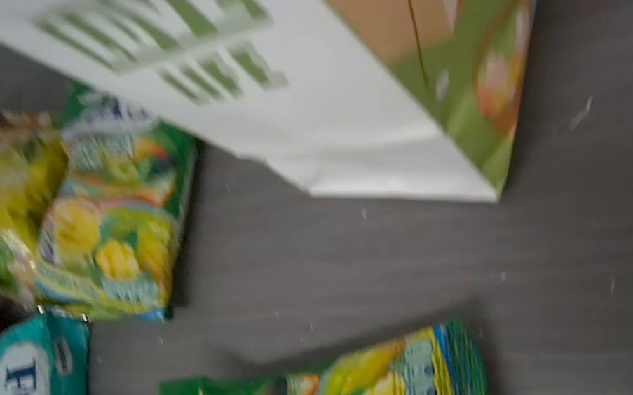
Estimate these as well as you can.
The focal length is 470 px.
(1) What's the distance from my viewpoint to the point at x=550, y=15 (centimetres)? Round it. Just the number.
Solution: 20
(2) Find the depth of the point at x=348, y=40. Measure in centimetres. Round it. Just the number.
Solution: 12
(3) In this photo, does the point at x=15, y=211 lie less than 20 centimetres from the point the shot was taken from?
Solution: No
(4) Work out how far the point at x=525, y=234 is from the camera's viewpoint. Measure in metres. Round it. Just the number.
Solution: 0.18
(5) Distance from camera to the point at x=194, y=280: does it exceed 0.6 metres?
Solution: No
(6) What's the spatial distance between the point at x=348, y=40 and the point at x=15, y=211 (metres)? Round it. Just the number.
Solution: 0.33
